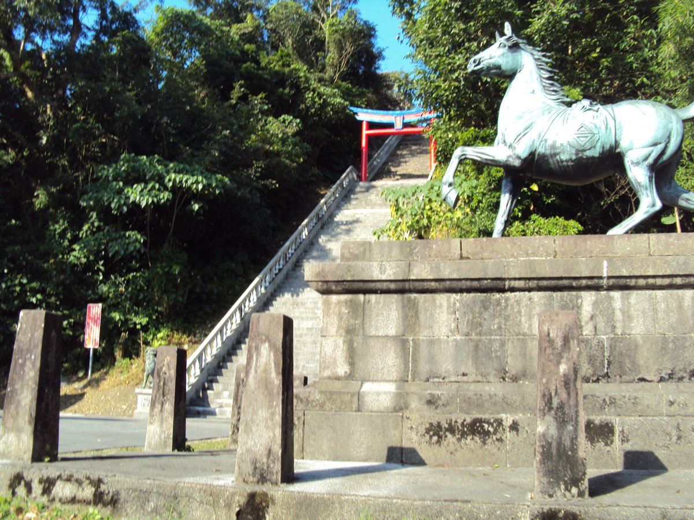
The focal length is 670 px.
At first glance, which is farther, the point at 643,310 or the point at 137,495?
the point at 643,310

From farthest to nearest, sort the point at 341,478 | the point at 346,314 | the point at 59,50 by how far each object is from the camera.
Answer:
the point at 59,50 > the point at 346,314 > the point at 341,478

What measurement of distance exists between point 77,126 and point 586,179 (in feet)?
48.2

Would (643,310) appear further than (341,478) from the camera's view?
Yes

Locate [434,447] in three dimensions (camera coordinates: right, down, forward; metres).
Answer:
(0.74, 1.59, 5.68)

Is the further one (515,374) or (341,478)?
(515,374)

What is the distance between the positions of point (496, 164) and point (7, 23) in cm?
1585

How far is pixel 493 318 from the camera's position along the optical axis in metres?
6.32

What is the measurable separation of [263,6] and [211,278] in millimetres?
22448

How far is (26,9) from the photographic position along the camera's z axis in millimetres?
17812

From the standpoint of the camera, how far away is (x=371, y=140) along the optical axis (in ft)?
127

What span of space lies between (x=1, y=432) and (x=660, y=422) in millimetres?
5213

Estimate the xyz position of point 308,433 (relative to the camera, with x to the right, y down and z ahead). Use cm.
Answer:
(-35, 157, 604)

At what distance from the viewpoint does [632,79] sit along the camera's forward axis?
50.0 ft

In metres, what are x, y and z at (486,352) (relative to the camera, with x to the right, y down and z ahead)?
(1.30, 0.86, 6.23)

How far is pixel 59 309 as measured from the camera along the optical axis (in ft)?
58.5

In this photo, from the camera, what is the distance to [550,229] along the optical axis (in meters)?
13.9

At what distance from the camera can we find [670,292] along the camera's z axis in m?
6.12

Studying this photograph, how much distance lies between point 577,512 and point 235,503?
195 centimetres

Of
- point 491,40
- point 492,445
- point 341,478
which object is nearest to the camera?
point 341,478

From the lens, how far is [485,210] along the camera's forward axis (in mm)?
15328

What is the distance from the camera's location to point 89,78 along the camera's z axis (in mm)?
18844

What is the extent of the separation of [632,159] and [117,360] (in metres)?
14.7
